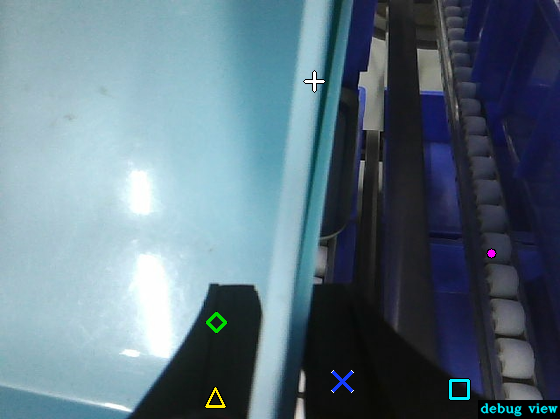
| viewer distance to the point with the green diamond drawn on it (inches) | 3.5 |
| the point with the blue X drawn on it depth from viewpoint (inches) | 3.0 |
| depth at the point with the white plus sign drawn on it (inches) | 4.8 |
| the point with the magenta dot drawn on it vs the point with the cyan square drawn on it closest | point with the cyan square drawn on it |
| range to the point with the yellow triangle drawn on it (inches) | 2.7 |
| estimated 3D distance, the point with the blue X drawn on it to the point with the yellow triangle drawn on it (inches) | 0.9 |
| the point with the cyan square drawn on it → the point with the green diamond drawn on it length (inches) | 1.8 |
